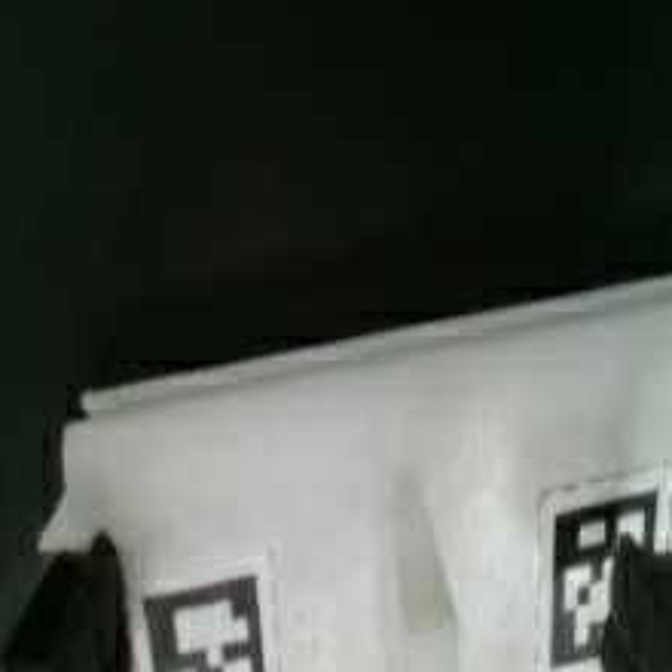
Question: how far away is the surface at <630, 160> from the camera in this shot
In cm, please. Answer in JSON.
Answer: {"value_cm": 9.2}

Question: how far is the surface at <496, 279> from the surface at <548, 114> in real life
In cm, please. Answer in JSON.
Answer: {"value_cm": 1.9}

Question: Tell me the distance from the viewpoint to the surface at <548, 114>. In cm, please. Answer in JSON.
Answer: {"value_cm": 8.9}

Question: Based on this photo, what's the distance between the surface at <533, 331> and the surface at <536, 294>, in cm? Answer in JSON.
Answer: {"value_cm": 1.0}

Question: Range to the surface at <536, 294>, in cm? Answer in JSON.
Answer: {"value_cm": 9.5}

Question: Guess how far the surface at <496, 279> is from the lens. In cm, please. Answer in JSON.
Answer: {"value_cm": 9.4}

